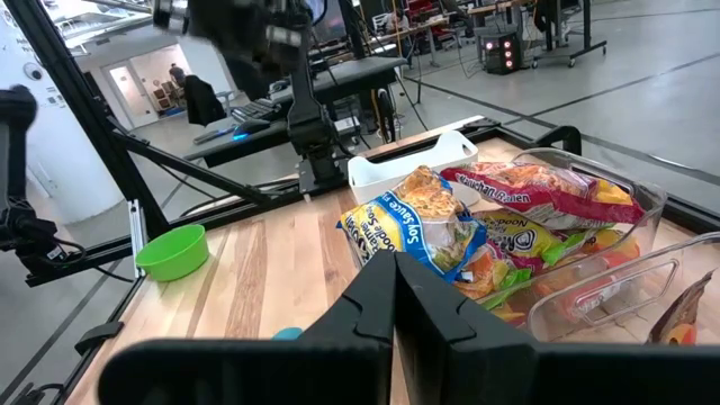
From the viewpoint of this photo, the spot at (383, 295) is 2.9 inches away.
Measured from the camera, the spot at (266, 285) is 20.5 inches away.
In this image, the depth of the spot at (485, 56) is roughly 199.6 inches.
The spot at (660, 127) lies at a distance from the spot at (611, 64) of about 74.8 inches.
The scene depth at the spot at (426, 221) is 11.5 inches.
The distance from the camera to the spot at (611, 64) is 154.6 inches.
